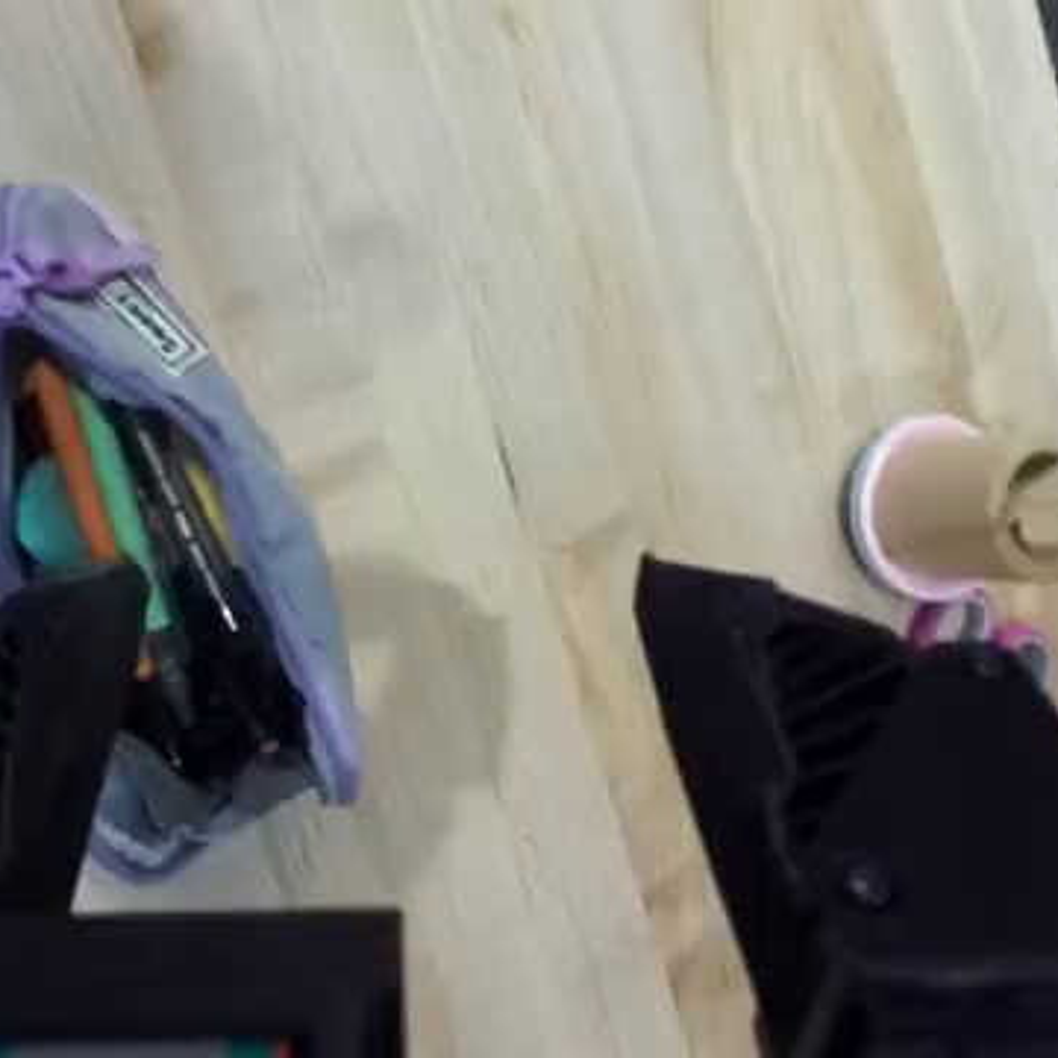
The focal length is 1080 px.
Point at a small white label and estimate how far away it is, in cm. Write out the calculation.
Location: (127, 298)
Edges: (110, 282), (193, 365)
Apparent size = sqrt((193 - 110)**2 + (365 - 282)**2) = 117 px
Actual size ~ 3.6 cm
Depth = focal length * actual size / apparent size = 1080 * 3.6 / 117 = 33.2 cm
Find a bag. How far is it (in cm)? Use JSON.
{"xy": [42, 274], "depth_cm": 28.7}
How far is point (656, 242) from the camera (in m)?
0.44
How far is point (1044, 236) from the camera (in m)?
0.49
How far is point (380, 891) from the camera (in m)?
0.41
